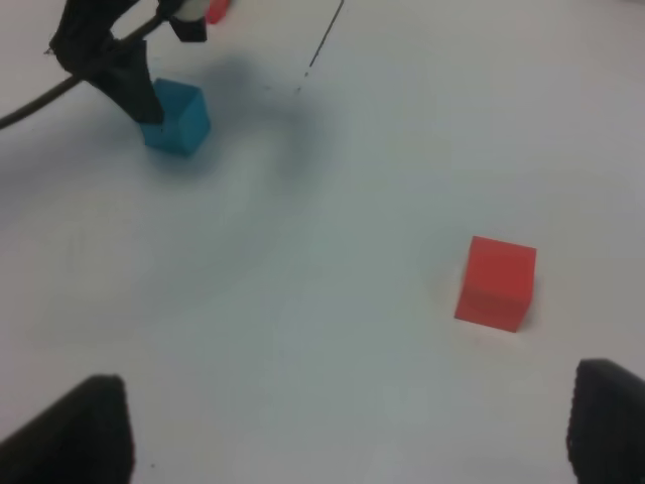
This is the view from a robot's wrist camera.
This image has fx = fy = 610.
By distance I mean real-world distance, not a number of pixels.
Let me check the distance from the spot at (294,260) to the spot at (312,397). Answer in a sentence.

Taking depth into account, the spot at (294,260) and the spot at (312,397) are 10.4 centimeters apart.

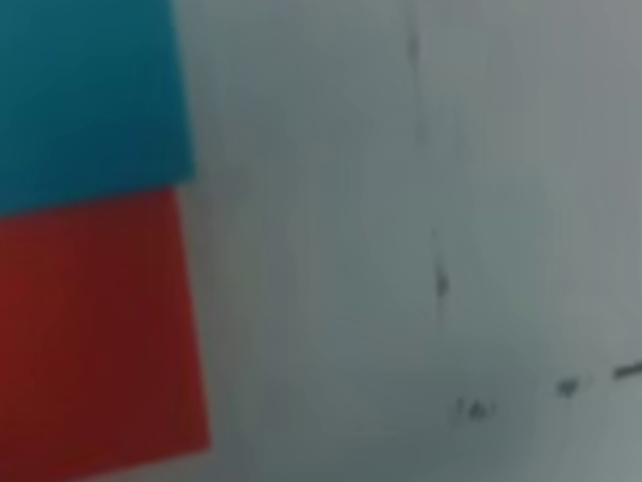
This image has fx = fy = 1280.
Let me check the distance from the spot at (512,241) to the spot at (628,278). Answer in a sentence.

Taking depth into account, the spot at (512,241) and the spot at (628,278) are 3.0 centimeters apart.

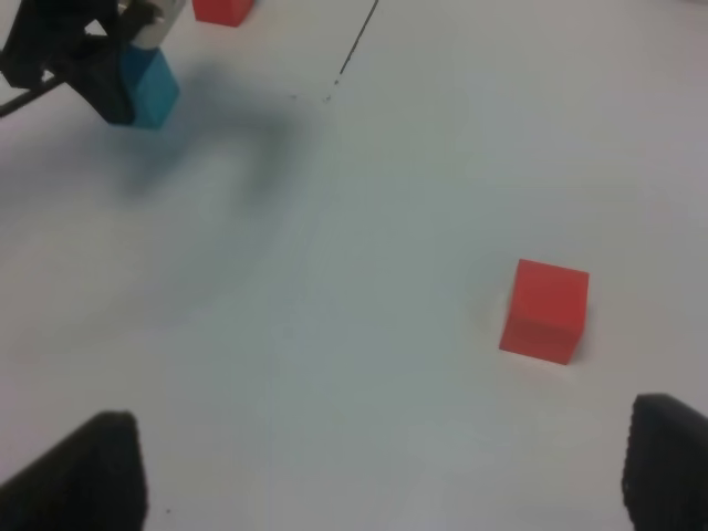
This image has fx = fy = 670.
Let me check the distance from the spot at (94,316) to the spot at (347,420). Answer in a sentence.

Taking depth into account, the spot at (94,316) and the spot at (347,420) are 17.3 centimeters apart.

